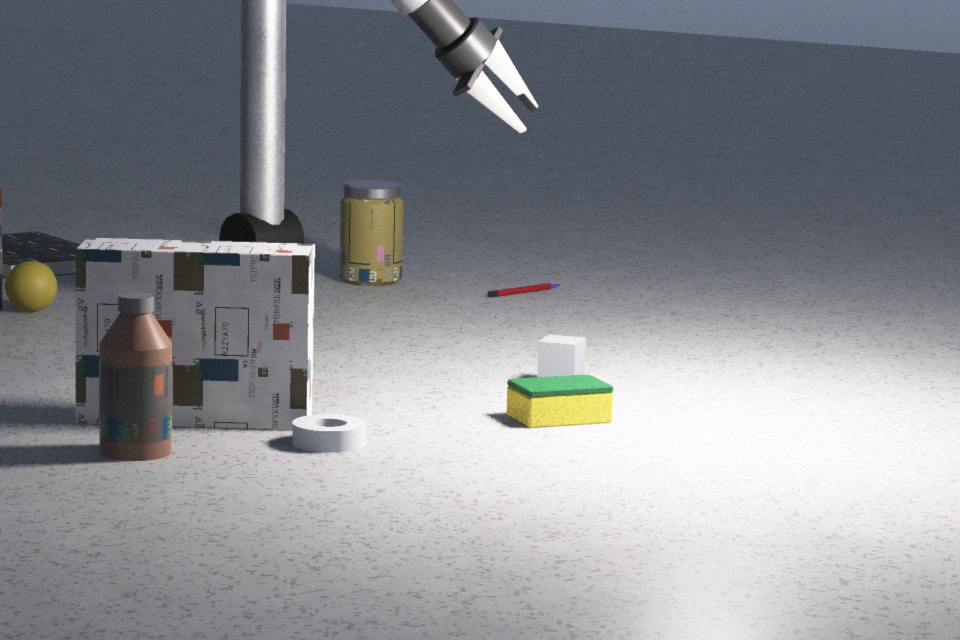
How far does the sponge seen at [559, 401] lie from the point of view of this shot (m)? 2.26
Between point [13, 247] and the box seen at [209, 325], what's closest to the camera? box seen at [209, 325]
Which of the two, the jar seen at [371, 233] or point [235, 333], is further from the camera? jar seen at [371, 233]
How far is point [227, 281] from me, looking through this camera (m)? 2.19
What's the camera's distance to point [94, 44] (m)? 6.27
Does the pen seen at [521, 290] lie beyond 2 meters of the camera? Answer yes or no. Yes
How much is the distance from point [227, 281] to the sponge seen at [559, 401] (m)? 0.32
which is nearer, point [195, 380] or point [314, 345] point [195, 380]
